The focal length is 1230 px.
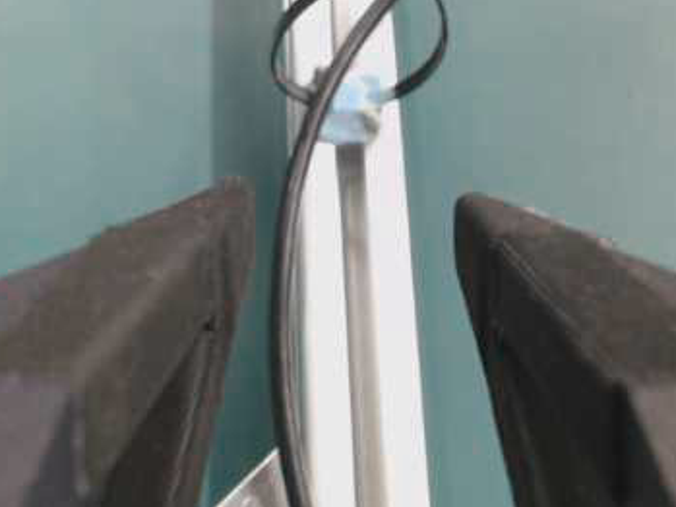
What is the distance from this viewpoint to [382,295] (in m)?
0.32

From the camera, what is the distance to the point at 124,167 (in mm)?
352

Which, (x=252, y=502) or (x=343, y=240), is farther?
(x=343, y=240)

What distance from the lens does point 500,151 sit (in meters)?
0.37

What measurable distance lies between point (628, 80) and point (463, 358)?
11.1 cm

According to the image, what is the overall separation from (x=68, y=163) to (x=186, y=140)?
3.4cm

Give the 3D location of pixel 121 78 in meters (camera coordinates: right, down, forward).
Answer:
(-0.064, -0.052, 0.363)

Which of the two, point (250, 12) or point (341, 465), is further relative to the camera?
point (250, 12)

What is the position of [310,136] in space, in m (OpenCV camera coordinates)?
(-0.007, -0.031, 0.324)

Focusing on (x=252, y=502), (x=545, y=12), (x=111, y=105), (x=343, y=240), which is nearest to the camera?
(x=252, y=502)

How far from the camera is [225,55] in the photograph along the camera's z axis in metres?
0.37

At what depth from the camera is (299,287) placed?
1.055 ft

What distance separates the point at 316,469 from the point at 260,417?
0.114ft

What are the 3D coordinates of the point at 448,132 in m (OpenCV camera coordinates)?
(0.033, -0.037, 0.371)

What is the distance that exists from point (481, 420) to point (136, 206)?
0.368 ft

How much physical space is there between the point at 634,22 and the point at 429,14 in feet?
0.22

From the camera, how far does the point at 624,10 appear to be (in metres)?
0.40

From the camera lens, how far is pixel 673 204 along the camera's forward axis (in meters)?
0.37

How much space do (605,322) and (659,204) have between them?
284mm

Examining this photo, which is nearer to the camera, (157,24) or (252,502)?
(252,502)

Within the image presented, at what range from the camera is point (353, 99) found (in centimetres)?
33.0

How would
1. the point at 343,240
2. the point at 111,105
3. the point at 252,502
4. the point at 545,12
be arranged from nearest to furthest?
1. the point at 252,502
2. the point at 343,240
3. the point at 111,105
4. the point at 545,12

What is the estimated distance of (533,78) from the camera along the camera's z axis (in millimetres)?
383
